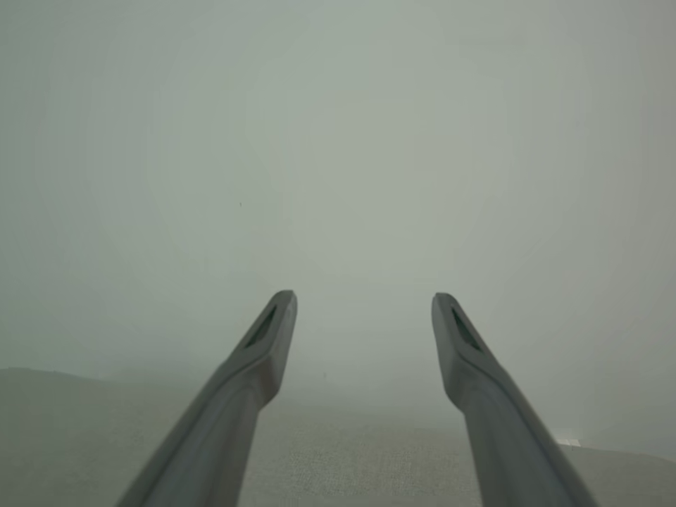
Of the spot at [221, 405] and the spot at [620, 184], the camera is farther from the spot at [620, 184].
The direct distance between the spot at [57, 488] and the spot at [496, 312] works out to 60.4 cm.
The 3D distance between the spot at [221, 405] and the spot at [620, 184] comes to 60.7 cm.
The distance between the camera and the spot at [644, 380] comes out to 54.5 cm.
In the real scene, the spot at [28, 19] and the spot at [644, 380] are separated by 124.4 cm, point to point.
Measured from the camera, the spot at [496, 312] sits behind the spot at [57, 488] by 23.8 cm.
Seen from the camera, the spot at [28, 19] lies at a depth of 61.3 cm.
